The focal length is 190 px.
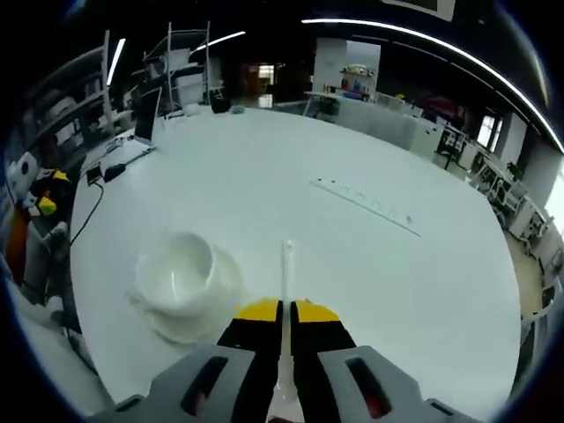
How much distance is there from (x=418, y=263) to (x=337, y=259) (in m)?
0.156

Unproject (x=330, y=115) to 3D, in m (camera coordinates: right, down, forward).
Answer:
(1.095, -2.394, 4.057)

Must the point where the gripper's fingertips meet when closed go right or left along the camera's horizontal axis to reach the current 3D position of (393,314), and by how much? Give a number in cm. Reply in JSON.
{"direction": "right", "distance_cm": 13.7}

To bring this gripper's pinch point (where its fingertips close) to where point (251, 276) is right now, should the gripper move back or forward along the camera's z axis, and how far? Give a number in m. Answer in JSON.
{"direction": "forward", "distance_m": 0.114}

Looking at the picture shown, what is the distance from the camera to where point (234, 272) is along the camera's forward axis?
239 mm

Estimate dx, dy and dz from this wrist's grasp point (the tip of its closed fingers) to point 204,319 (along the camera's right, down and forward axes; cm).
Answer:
(-10.7, 6.9, 5.0)

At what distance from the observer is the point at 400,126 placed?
761 mm

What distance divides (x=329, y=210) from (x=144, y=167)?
0.585 m

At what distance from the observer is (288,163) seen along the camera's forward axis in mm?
489

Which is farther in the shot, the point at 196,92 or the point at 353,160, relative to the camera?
the point at 196,92

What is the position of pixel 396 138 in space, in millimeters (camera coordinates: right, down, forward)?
(570, -386, 793)

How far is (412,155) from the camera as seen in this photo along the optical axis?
676mm

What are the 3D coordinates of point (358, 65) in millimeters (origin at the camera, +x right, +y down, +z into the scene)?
(1392, -2859, 2566)

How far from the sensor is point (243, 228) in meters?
0.307

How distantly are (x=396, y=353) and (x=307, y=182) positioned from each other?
0.377 m

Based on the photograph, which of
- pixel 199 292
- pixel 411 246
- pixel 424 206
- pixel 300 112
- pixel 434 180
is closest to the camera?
pixel 199 292

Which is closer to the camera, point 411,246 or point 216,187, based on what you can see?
point 411,246

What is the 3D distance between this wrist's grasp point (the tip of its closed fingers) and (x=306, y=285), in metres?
0.117

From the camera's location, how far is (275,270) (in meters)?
0.252

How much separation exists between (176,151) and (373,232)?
656 mm

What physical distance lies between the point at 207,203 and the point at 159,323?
25.1 centimetres

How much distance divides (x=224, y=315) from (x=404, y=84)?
213.08 inches

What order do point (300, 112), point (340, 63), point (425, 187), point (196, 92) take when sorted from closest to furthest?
point (425, 187), point (196, 92), point (300, 112), point (340, 63)

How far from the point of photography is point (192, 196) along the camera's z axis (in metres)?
0.367

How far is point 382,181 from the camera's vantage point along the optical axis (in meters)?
0.459

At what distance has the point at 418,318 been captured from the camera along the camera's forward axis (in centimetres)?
18.7
